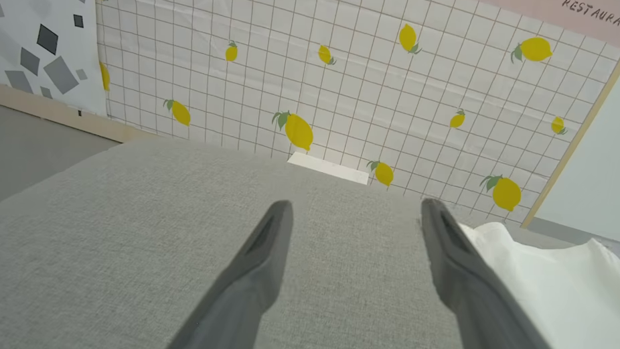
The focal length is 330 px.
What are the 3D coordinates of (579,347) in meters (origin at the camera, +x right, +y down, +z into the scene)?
(0.200, 0.129, 0.216)

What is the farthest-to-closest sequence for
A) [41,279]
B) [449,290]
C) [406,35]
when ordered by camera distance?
[406,35], [41,279], [449,290]

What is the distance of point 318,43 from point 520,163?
600 millimetres

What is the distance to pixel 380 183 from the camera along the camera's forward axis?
0.92 meters

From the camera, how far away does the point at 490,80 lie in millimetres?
748

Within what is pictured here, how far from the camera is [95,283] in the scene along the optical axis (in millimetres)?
218

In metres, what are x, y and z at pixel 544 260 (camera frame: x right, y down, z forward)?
(0.241, 0.089, 0.310)

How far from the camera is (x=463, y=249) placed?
0.10m

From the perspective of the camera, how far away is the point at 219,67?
89.6 centimetres

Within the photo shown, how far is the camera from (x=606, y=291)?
0.27 m

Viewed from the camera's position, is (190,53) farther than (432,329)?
Yes

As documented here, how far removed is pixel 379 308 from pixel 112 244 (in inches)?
7.85

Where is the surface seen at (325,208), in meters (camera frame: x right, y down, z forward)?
(0.016, 0.034, 0.334)

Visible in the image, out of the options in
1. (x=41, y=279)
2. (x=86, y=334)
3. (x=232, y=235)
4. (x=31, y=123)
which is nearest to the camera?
(x=86, y=334)

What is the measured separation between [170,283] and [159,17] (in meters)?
0.85

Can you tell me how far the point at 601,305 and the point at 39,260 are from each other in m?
0.45

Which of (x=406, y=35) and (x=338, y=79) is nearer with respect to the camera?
(x=406, y=35)

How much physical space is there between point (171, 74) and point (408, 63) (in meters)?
0.63

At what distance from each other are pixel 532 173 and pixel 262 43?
769 mm

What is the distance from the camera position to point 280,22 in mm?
810

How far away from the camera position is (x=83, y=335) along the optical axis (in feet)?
0.61

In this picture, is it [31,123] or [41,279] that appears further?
[31,123]

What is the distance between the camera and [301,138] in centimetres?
92.8
